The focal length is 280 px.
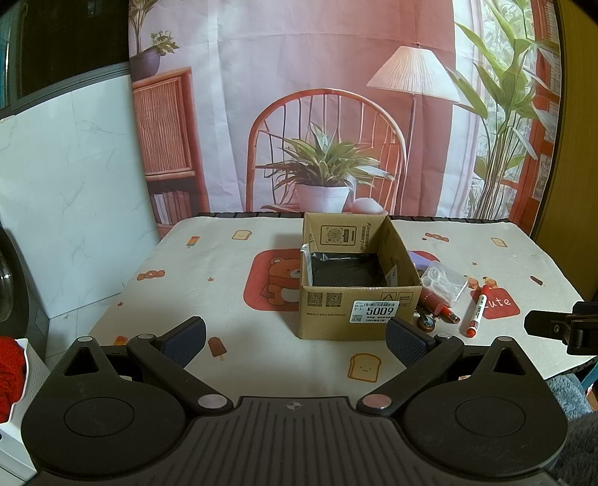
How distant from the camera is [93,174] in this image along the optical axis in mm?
914

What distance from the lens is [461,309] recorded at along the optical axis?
40.6 centimetres

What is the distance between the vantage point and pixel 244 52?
52.6 centimetres

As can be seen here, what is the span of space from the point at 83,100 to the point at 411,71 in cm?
115.2

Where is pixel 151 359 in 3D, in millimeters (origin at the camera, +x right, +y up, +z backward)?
(-45, -34, -75)

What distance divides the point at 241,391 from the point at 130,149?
3.543ft

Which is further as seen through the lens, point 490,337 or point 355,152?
point 355,152

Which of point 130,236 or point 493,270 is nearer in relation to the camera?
point 493,270

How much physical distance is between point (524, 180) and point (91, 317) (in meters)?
1.858

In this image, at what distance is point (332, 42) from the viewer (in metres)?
0.498

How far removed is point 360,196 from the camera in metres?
0.718

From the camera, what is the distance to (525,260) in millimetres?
514

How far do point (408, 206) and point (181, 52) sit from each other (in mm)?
733

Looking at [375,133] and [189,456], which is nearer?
[189,456]

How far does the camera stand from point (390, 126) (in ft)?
1.967

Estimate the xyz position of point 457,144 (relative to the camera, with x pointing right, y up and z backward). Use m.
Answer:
(0.420, 0.280, -0.594)

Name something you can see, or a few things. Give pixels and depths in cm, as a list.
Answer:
- cardboard box (359, 295): 32.2 cm

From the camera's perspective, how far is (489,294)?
43.0 centimetres
